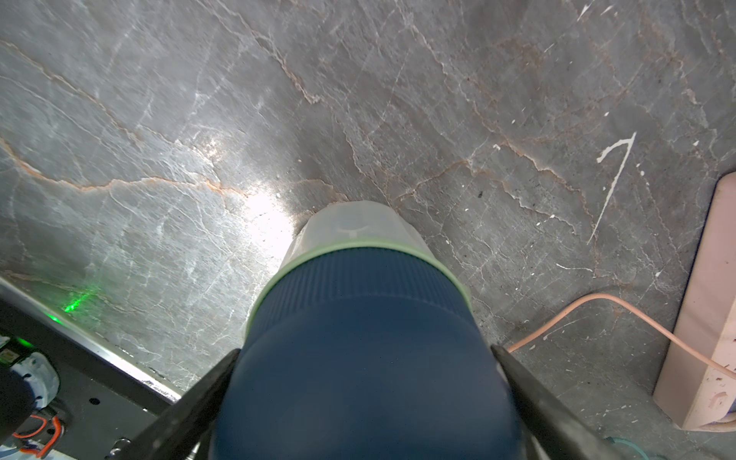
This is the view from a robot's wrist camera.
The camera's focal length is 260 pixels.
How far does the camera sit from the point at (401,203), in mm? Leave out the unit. 151
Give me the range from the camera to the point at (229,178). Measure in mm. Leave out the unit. 135
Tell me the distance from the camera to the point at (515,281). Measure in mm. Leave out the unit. 183
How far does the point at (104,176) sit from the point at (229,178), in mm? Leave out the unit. 59
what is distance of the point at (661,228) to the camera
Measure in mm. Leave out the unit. 181
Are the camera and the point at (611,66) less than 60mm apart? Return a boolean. False
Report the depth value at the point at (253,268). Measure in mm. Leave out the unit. 155
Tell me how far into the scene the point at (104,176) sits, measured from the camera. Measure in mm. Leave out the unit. 128
